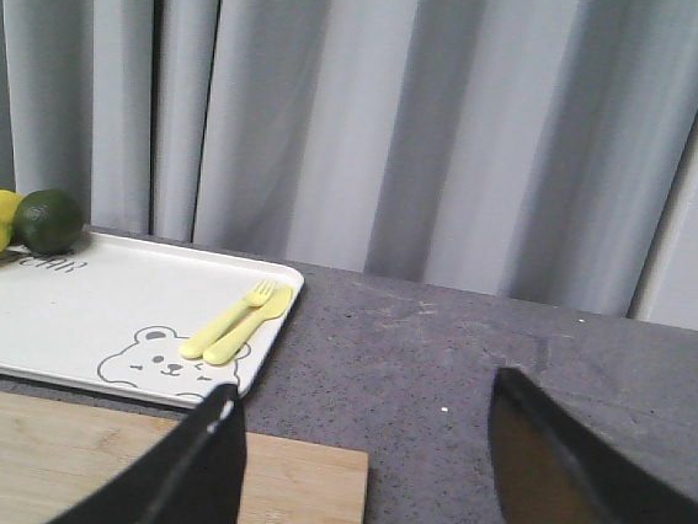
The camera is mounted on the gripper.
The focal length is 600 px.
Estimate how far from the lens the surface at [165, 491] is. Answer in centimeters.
7.7 cm
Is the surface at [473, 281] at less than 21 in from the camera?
nope
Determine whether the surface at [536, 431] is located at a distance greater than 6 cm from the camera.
yep
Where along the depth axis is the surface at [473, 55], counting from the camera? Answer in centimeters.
67.1 cm
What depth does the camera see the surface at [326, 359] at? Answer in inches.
22.1 in
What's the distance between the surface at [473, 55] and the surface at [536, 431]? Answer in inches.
25.4 in
